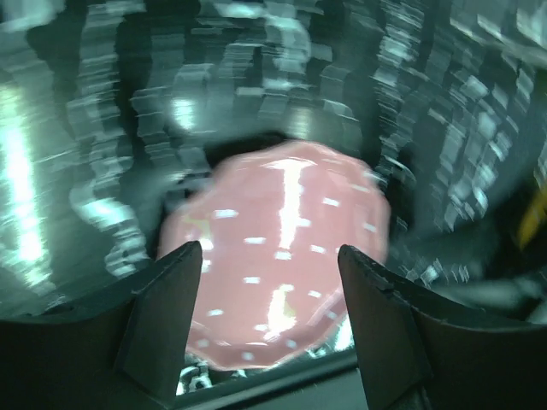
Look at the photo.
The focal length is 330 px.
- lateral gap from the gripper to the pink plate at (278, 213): 0.4 centimeters to the right
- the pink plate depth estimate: 25.8 centimeters
